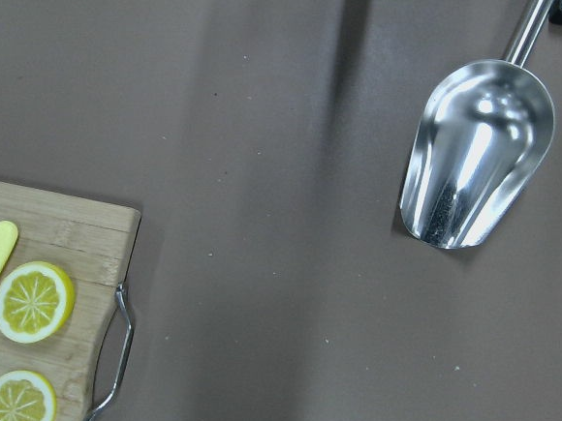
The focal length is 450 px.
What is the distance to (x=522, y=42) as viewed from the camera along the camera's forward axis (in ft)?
1.143

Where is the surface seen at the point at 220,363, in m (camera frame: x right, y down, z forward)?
(-0.049, 0.124, 0.364)

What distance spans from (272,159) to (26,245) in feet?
0.710

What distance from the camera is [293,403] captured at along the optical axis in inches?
13.99

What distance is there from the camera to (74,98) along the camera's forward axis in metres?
0.413

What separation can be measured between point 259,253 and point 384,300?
0.361 feet

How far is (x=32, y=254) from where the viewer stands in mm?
372

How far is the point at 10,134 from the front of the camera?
0.411 metres

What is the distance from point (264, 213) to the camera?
15.08 inches

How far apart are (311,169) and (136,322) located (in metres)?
0.195

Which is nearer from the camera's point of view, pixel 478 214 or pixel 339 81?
pixel 478 214

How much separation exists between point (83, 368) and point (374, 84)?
1.105ft

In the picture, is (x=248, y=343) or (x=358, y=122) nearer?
(x=248, y=343)

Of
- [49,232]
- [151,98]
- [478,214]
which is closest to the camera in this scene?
[478,214]

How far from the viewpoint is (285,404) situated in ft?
1.167

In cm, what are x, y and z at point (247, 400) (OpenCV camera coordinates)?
(-2.7, 15.1, 35.8)

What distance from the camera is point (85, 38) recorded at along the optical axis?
1.387 ft

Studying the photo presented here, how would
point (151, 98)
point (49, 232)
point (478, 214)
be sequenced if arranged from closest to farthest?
point (478, 214) → point (49, 232) → point (151, 98)

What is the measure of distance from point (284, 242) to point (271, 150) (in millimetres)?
82

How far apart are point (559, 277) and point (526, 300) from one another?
0.033 m

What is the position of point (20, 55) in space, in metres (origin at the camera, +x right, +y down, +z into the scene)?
(-0.245, -0.146, 0.424)

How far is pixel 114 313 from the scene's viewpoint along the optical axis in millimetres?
373

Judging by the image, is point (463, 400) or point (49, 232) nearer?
point (463, 400)
